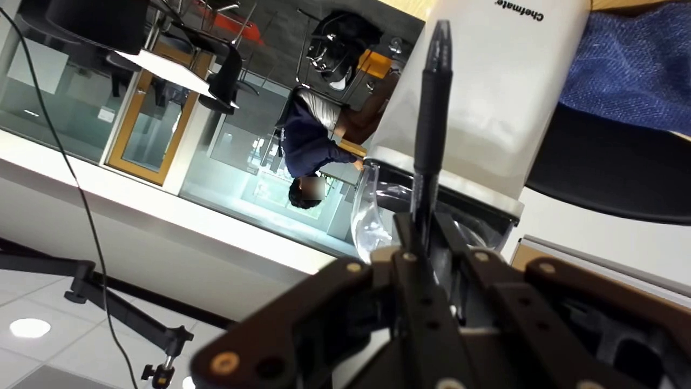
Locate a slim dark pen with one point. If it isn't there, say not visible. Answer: x=434, y=102
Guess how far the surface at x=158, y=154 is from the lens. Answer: approximately 556 cm
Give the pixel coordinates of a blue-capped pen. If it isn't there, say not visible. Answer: not visible
